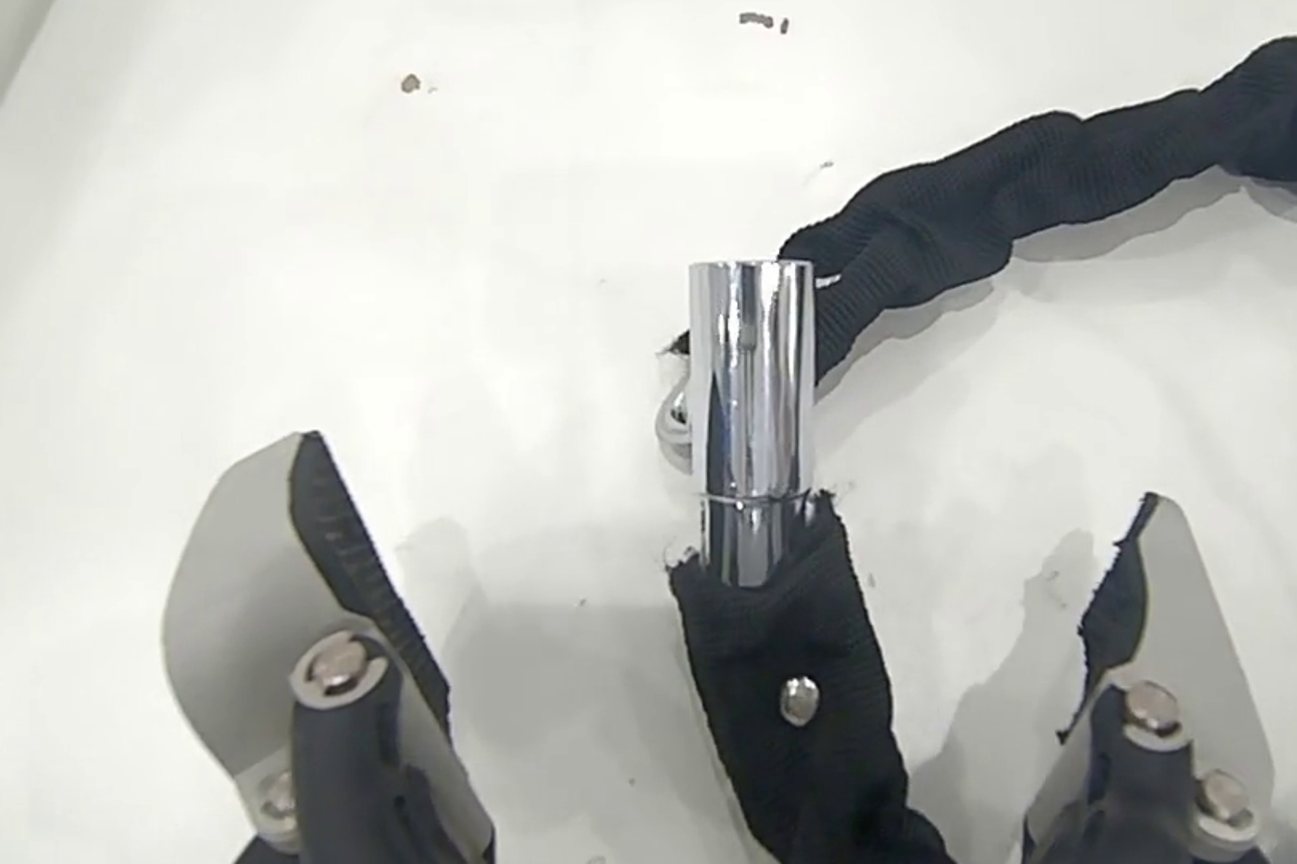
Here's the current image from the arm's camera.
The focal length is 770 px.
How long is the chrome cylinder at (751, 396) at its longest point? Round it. My estimate is 5 cm.
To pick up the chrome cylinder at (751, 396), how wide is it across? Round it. I'd put it at 2 cm.
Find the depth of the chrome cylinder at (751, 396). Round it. The camera is 11 cm from the chrome cylinder at (751, 396).
